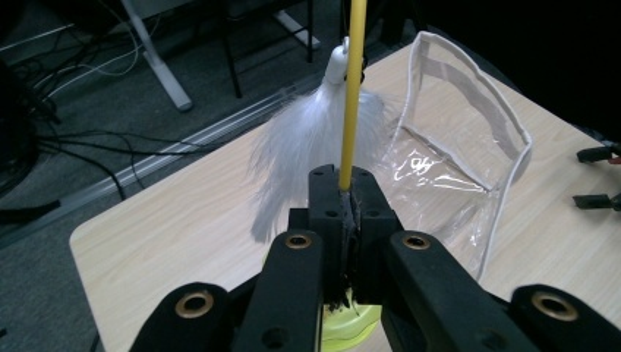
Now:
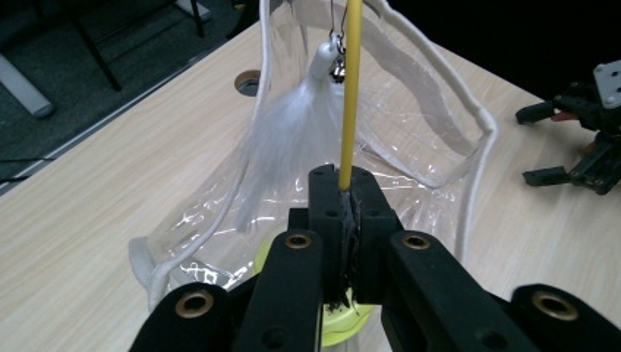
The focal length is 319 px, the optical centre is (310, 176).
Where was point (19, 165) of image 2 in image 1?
[164, 144]
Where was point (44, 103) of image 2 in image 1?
[187, 100]
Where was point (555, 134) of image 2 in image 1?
[612, 174]
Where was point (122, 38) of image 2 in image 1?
[247, 57]
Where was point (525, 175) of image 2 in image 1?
[574, 198]
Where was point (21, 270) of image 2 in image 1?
[224, 194]
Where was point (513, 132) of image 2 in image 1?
[573, 167]
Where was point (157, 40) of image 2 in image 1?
[274, 61]
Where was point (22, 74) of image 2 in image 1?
[174, 77]
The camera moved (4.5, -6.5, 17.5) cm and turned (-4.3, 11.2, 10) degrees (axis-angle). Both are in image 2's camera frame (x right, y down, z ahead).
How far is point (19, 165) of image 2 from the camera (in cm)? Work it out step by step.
In image 1: (164, 144)
Lens distortion: small
With the camera's turn undone = (164, 144) rotated by (4.3, -11.2, -10) degrees = (72, 149)
Shift in x = 72 - 19 = 53 px
Pixels from centre = 72 - 310 = -238 px
Depth = (focal length * move right - pixels from centre * move ahead) / shift = (319 * 4.5 - (-238) * 17.5) / 53 = (1435.5 - (-4165)) / 53 = 5600.5 / 53 = 105.7 cm
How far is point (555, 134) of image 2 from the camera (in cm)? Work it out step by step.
In image 1: (612, 174)
Lens distortion: small
With the camera's turn undone = (612, 174) rotated by (4.3, -11.2, -10) degrees = (507, 111)
Shift in x = 507 - 555 = -48 px
Pixels from centre = 507 - 310 = 197 px
Depth = (focal length * move right - pixels from centre * move ahead) / shift = (319 * 4.5 - 197 * 17.5) / (-48) = (1435.5 - 3447.5) / (-48) = -2012 / (-48) = 41.9 cm
